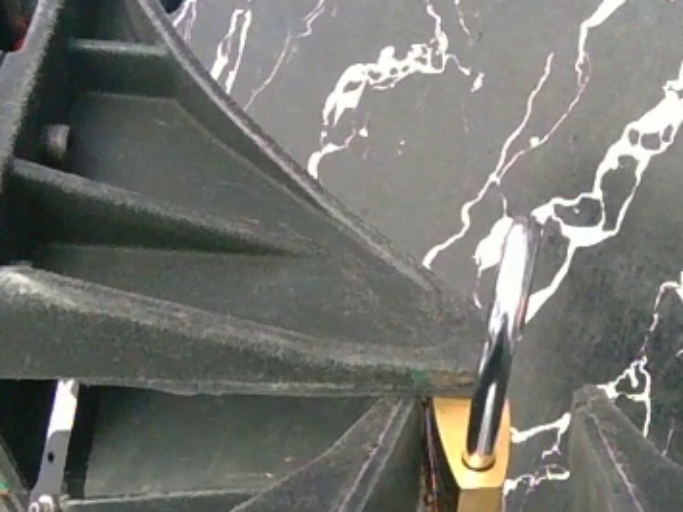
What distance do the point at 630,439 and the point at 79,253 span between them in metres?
0.087

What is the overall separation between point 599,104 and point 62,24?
0.179 m

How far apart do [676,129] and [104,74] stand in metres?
0.174

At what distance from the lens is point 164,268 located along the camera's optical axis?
0.136 meters

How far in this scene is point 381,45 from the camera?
350mm

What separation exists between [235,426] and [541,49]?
194 mm

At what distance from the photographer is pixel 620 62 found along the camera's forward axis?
271mm

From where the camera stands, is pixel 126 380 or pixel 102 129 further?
pixel 102 129

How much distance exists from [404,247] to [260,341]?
0.664 feet

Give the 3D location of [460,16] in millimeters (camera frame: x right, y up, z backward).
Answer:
(47, 92, -323)

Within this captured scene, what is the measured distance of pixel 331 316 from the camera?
0.130 m

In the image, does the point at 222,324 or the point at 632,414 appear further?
the point at 632,414

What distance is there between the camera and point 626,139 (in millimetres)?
264

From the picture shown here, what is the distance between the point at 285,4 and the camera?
1.305 feet

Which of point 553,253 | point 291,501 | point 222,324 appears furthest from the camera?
point 553,253

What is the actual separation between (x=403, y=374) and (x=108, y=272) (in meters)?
0.047

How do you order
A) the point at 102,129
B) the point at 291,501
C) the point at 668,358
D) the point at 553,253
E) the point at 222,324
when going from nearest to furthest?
1. the point at 291,501
2. the point at 222,324
3. the point at 102,129
4. the point at 668,358
5. the point at 553,253

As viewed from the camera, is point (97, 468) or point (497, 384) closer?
point (497, 384)

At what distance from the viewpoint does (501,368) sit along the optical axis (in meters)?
0.126

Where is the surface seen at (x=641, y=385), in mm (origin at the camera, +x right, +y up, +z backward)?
(92, -40, -243)

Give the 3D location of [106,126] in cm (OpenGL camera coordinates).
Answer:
(-3.9, 2.2, -15.5)

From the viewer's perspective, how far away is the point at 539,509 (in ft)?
0.850

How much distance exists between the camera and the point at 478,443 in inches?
4.85
